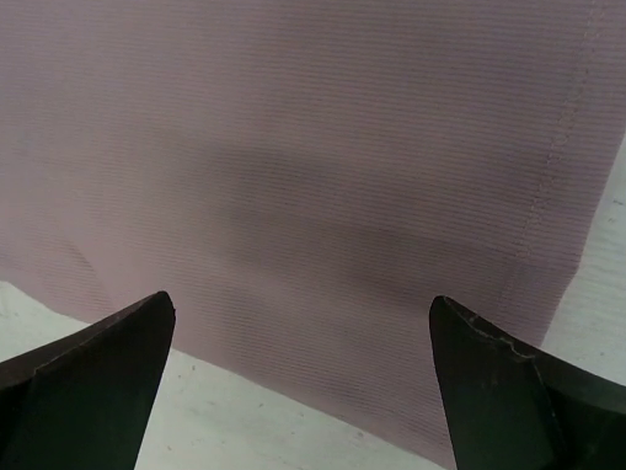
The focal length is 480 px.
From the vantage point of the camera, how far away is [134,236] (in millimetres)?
198

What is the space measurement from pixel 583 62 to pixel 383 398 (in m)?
0.133

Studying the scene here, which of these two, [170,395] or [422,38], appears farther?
[170,395]

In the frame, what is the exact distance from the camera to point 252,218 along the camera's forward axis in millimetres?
177

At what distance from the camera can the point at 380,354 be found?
0.593ft

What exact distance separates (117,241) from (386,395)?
127 millimetres

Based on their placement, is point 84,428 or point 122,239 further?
point 122,239

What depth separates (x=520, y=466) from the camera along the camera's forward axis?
0.268 ft

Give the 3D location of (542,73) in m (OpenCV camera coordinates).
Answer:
(0.063, -0.044, 0.132)

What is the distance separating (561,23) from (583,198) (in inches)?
1.91

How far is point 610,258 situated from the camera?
14.3cm

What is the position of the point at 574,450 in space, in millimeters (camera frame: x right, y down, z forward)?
(36, 30, 64)

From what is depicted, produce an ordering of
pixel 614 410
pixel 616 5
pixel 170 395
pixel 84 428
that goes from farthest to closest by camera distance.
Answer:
pixel 170 395 > pixel 616 5 > pixel 84 428 > pixel 614 410

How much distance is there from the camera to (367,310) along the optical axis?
0.577ft

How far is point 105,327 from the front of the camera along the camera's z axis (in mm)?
112

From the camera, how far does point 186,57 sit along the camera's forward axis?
0.163m

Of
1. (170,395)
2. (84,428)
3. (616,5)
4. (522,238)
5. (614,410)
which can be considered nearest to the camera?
(614,410)

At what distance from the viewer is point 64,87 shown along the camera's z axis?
18.3 centimetres

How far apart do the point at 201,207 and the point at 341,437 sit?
0.113m

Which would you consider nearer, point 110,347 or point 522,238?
point 110,347

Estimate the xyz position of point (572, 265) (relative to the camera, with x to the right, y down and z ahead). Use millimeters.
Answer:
(80, 9, 147)

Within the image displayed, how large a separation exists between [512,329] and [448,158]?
6.3 cm

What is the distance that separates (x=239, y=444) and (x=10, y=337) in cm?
13.4
